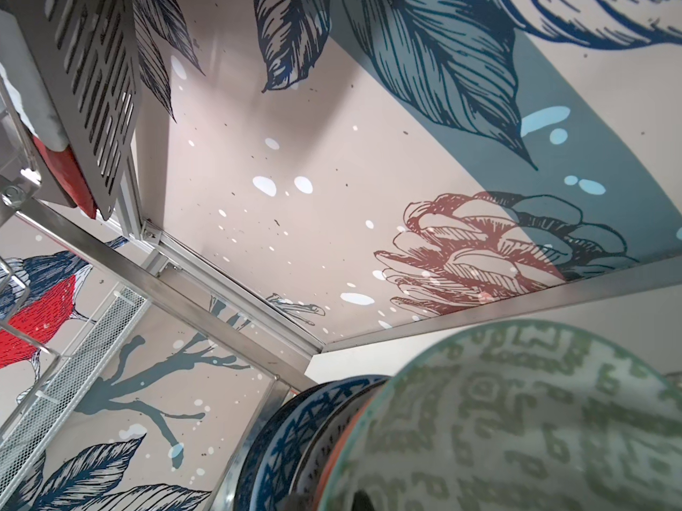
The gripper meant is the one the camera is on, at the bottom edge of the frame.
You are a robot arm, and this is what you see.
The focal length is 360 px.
- What depth would a depth sensor at the camera report for the dish rack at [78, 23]? (Unit: mm) No need to be exact.
- 176 mm.
- If I want the fingers aimed exactly at the dish rack, how do I shift them without going forward? (Unit: mm) No need to be exact.
- 120 mm left / 123 mm up.
